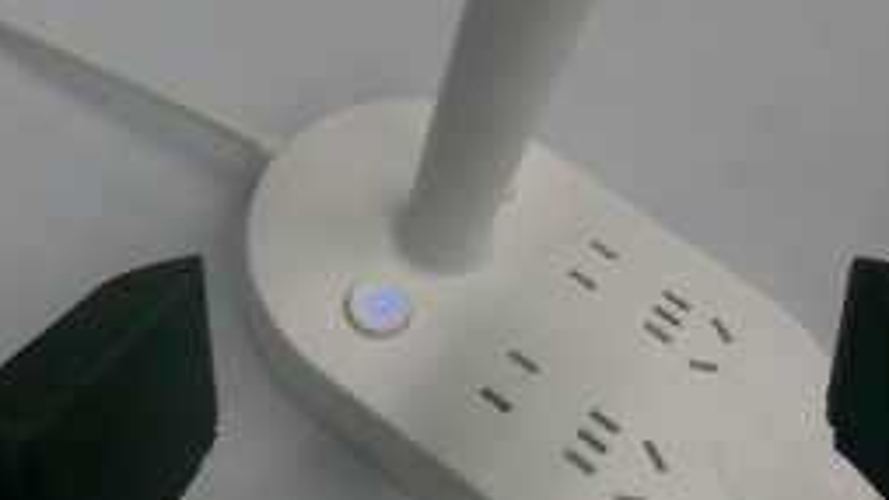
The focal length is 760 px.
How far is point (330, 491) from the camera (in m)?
0.192
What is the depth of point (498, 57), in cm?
13.9
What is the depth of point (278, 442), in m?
0.195
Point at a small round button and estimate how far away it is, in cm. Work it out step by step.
Location: (376, 305)
Endpoints: (348, 309), (411, 309)
Span in the image = 411 − 348 = 63 px
Actual span ≈ 1.5 cm
Depth = focal length × actual span / span in the image = 760 × 1.5 / 63 = 18.1 cm
